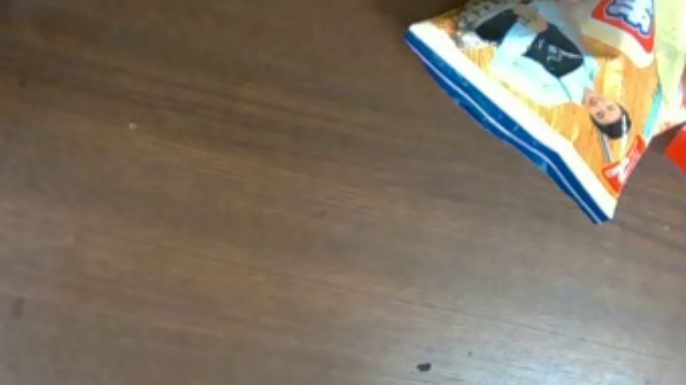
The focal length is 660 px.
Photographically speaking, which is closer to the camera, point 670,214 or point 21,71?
point 21,71

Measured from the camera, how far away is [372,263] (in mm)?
357

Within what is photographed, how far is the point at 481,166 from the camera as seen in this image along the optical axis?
1.163ft

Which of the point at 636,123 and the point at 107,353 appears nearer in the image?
the point at 636,123

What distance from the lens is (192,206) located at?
338 millimetres

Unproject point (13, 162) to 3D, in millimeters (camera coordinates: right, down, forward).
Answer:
(-156, -14, 321)

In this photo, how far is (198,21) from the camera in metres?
0.320

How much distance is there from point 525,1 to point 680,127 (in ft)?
0.407

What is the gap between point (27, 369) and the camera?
34.4 cm

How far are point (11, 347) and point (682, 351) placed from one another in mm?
387

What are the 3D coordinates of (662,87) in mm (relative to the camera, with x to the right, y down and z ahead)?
(154, -50, 303)

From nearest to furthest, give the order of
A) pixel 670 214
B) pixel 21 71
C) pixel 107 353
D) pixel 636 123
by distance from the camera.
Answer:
pixel 636 123, pixel 21 71, pixel 107 353, pixel 670 214

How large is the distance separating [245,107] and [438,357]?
7.00 inches

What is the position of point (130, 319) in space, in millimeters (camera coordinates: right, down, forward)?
(-109, 65, 346)

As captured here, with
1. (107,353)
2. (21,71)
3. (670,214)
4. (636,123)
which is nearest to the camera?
(636,123)

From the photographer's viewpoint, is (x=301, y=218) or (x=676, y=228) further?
(x=676, y=228)

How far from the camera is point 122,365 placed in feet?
1.148

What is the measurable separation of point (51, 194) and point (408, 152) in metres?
0.178

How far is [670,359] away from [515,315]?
4.49 inches

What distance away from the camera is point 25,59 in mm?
313

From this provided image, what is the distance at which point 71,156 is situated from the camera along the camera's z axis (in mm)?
325

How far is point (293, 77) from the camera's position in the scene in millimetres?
331
